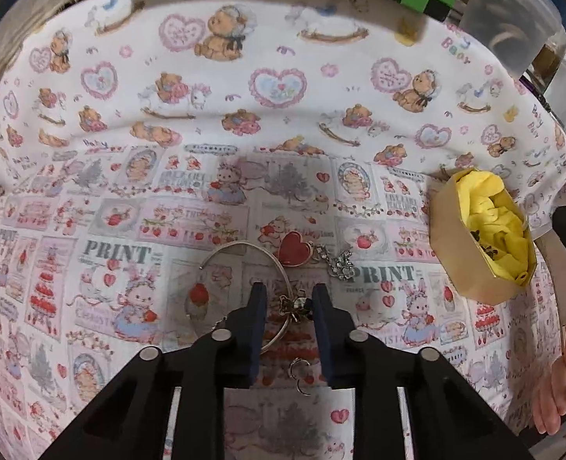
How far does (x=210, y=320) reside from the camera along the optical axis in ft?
0.393

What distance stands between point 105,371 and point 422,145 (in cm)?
28.3

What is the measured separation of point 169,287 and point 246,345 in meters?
0.071

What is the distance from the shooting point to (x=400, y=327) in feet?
0.432

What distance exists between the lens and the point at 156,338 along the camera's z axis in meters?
0.108

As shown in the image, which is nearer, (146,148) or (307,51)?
(307,51)

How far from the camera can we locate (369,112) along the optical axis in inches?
5.86

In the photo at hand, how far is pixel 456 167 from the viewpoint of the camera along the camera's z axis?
0.632ft

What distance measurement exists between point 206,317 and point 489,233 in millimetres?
253

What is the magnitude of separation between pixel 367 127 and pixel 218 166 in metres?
0.118

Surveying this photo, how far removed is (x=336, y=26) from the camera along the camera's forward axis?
9.6 centimetres

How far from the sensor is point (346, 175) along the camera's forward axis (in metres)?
0.186

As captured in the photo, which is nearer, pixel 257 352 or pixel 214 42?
pixel 257 352

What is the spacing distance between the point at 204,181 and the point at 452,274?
204 millimetres

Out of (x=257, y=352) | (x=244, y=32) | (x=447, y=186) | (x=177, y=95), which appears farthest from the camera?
(x=447, y=186)

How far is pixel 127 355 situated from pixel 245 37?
0.191m

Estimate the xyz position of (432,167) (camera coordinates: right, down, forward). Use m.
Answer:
(0.147, -0.061, 0.197)

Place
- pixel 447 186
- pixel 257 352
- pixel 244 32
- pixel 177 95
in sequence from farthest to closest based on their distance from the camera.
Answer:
pixel 447 186
pixel 177 95
pixel 244 32
pixel 257 352

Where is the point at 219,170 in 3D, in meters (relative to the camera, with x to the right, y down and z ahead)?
(-0.047, -0.044, 0.171)

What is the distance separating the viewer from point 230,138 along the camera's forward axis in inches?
7.14

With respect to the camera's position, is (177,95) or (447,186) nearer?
(177,95)

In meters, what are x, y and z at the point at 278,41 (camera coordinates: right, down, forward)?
(-0.003, -0.108, 0.107)

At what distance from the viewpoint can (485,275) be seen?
0.404ft
